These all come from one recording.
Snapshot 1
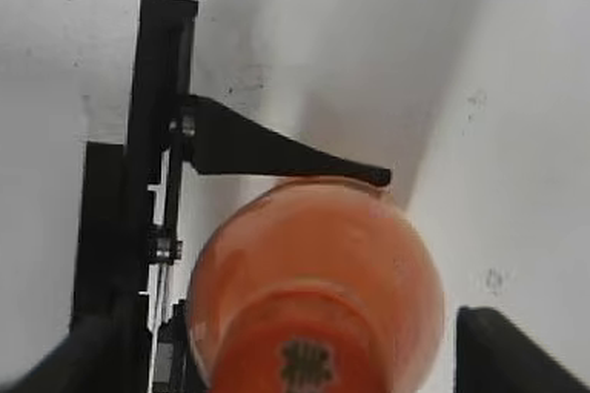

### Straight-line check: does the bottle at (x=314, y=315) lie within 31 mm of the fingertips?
yes

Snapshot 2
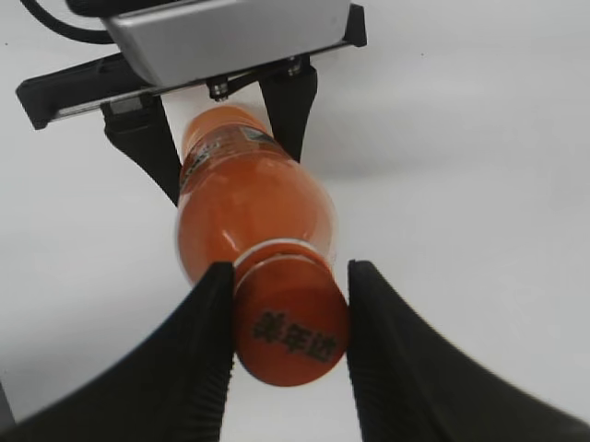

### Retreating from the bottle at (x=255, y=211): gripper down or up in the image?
down

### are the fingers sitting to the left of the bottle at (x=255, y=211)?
no

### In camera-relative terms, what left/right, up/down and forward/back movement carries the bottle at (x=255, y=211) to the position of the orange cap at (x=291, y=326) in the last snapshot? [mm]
11 mm to the right; 25 mm down; 31 mm back

